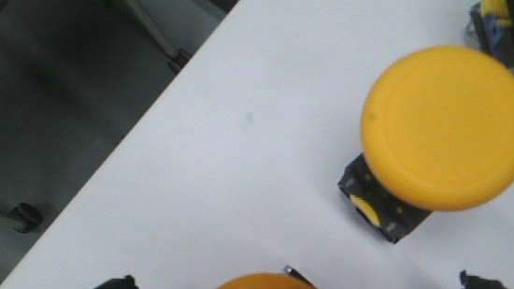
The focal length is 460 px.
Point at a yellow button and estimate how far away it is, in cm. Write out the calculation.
Pixel: (447, 121)
Edges: (447, 46), (447, 209)
Apparent size = 209 - 46 = 163 px
Real size ≈ 3.8 cm
Distance = focal length × real size / apparent size = 460 × 3.8 / 163 = 10.7 cm
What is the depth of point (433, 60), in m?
0.106
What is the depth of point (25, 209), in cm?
92.4
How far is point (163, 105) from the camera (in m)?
0.188
